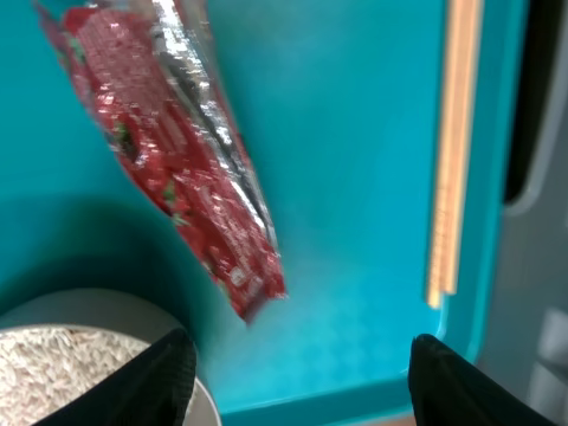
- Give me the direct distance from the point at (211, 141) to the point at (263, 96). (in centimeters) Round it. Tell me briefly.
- Taking depth into account, the point at (211, 141) and the point at (263, 96) are 4 centimeters apart.
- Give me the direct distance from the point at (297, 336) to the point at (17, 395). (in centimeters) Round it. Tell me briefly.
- Taking depth into account, the point at (297, 336) and the point at (17, 395) are 13 centimeters apart.
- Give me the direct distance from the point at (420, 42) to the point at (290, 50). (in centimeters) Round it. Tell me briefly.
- Taking depth into account, the point at (420, 42) and the point at (290, 50) are 6 centimeters apart.
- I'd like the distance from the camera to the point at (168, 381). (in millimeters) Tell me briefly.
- The point at (168, 381) appears at a camera distance of 81 millimeters.
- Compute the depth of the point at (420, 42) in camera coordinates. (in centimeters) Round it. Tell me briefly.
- The estimated depth of the point at (420, 42) from the camera is 17 centimeters.
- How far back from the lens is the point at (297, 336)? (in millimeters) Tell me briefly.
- In this image, the depth of the point at (297, 336) is roughly 209 millimeters.
